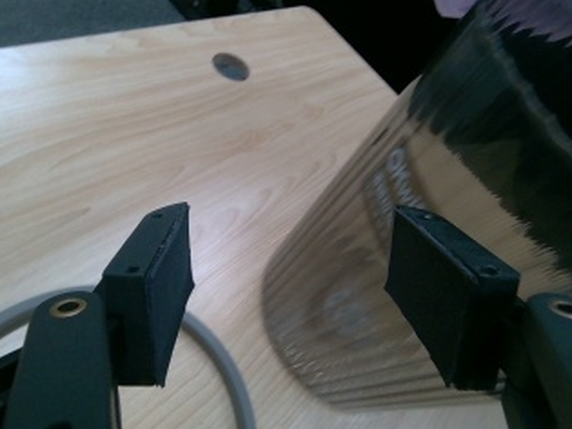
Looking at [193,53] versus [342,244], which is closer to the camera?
[342,244]

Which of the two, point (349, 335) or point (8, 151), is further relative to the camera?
point (8, 151)

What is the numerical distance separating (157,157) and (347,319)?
229 mm

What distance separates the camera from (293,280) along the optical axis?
0.974 ft

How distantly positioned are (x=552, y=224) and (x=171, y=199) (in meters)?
0.282

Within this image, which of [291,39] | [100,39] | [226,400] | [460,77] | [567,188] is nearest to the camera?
[567,188]

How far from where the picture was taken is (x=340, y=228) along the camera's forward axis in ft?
0.796

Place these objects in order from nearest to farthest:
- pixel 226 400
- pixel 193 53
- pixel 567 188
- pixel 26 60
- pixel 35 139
pixel 567 188 → pixel 226 400 → pixel 35 139 → pixel 26 60 → pixel 193 53

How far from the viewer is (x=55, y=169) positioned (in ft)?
1.024

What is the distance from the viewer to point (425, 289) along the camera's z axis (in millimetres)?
90

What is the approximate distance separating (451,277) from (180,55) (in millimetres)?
452

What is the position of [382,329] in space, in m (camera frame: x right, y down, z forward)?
(0.056, 0.068, 0.238)

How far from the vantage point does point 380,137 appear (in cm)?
21.6

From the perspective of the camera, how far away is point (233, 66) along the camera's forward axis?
48.7 cm

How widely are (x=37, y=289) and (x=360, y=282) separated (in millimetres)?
219

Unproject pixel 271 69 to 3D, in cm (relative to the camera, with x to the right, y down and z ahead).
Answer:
(-2.0, -19.0, 51.7)

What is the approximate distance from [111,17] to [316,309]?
4.981 ft

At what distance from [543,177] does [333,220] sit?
12.2 centimetres

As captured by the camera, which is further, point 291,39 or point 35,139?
point 291,39

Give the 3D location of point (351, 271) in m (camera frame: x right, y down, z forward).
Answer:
(0.039, 0.034, 0.240)

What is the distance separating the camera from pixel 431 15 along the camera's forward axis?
1.223m

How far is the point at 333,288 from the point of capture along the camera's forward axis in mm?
257

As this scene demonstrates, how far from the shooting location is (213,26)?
0.512 meters
